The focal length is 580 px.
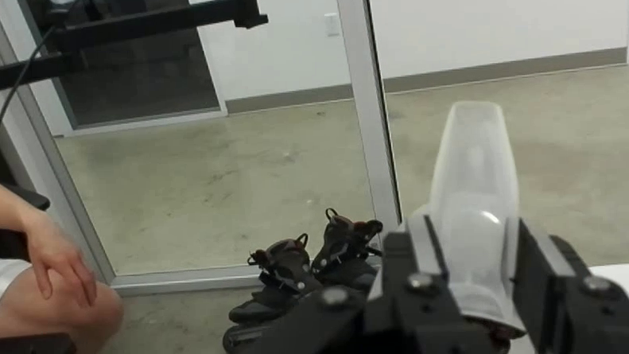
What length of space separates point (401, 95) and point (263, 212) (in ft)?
4.587

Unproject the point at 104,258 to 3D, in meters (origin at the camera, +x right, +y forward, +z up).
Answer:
(-0.785, 2.258, -0.310)

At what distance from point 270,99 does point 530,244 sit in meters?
2.985

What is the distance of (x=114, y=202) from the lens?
2.855 m

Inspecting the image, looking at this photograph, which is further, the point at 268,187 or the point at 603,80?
the point at 603,80

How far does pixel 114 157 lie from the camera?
10.976 feet

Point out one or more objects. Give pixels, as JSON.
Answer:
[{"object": "jug", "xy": [476, 166]}]

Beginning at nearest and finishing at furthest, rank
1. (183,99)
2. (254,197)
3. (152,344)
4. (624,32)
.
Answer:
(152,344) → (254,197) → (624,32) → (183,99)

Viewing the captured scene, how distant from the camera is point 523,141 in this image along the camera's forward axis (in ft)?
8.755

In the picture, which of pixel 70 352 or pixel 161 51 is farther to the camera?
pixel 161 51

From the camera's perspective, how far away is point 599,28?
3.034 metres

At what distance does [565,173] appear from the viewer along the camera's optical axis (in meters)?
2.338

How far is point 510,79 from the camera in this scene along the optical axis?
10.800ft

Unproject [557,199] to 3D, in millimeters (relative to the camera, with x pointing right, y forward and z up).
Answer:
(944, 2192, -86)

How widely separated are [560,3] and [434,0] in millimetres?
660

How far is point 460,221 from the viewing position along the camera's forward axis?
0.162m

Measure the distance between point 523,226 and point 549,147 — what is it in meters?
2.596

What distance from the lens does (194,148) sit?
126.82 inches
